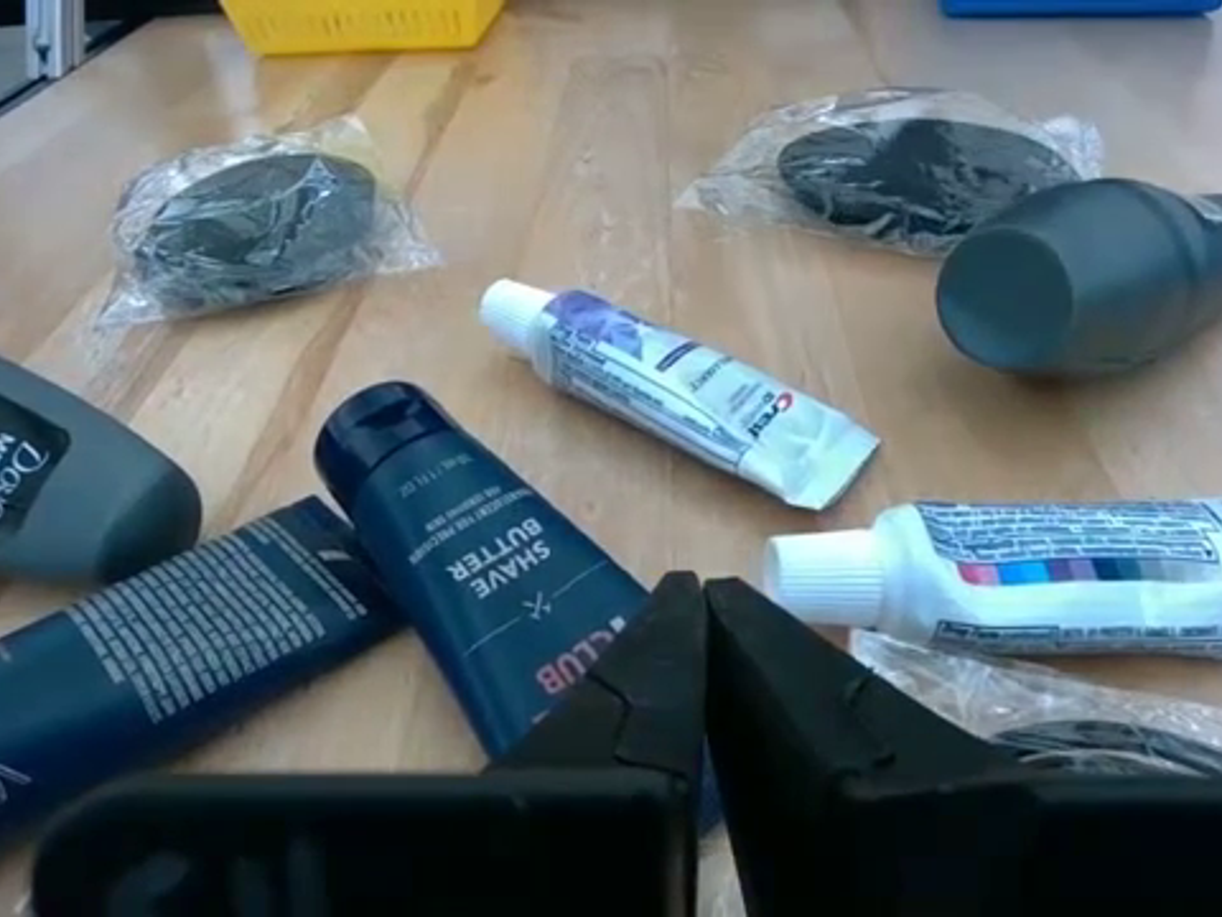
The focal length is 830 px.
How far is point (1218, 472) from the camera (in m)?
0.179
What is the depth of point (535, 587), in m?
0.144
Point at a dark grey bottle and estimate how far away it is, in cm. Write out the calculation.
Position in the image: (1101, 271)
Edge pixels: (1103, 179), (1103, 373)
Apparent size = 373 - 179 = 194 px
Actual size: about 4.3 cm
Depth = focal length * actual size / apparent size = 830 * 4.3 / 194 = 18.4 cm
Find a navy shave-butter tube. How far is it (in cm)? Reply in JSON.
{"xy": [120, 678], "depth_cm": 13.7}
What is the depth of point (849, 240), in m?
0.262
